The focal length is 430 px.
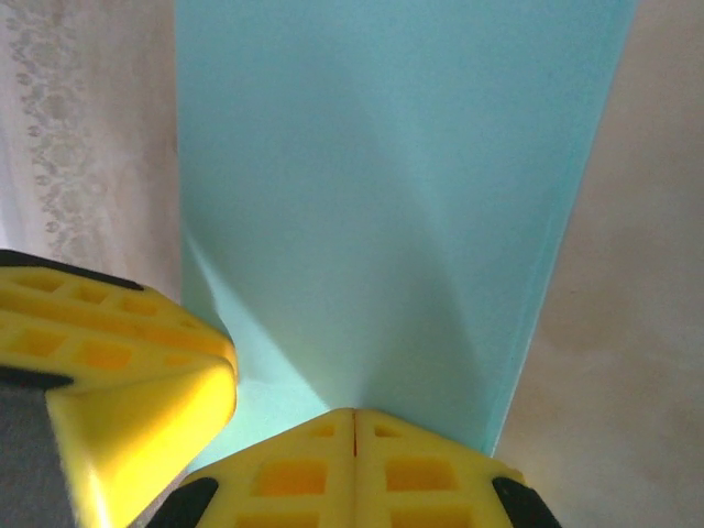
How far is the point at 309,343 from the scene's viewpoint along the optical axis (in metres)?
0.099

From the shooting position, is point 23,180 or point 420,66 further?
point 23,180

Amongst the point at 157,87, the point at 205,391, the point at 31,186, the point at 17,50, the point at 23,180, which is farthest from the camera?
the point at 23,180

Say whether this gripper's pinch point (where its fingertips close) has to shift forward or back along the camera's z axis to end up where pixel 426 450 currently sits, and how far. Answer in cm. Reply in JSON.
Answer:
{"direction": "back", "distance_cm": 2.1}

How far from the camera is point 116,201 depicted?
20.3 cm

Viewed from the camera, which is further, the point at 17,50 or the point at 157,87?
the point at 17,50

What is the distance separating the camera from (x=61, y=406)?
0.073 metres

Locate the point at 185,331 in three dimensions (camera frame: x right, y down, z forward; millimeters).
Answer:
(-43, 16, 110)

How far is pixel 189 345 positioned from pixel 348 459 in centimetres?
5.9

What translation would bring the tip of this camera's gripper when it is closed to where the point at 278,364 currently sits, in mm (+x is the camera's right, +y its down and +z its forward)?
(-19, -11, 17)

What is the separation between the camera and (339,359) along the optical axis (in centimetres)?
9.5

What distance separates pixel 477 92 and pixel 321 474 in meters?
0.064

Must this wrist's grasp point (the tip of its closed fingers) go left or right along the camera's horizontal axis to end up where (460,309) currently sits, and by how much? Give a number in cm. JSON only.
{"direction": "right", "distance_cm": 1.7}

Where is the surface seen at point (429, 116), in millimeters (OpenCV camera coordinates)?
(12, -24, 69)

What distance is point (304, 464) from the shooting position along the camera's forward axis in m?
0.071

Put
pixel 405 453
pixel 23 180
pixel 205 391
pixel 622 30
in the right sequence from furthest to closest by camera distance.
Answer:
pixel 23 180 → pixel 205 391 → pixel 405 453 → pixel 622 30

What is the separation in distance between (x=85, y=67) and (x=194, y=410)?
0.188m

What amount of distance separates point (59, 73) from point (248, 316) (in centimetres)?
22.1

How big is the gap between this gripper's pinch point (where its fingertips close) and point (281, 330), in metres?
0.029

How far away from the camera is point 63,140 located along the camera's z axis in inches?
10.19

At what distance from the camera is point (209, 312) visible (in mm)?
119

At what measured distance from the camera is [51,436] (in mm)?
73

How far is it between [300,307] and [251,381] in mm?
36

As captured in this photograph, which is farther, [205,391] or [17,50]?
[17,50]

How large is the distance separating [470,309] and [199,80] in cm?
8.1

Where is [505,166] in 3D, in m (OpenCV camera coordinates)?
(0.022, -0.015, 0.061)

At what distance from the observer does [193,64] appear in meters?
0.101
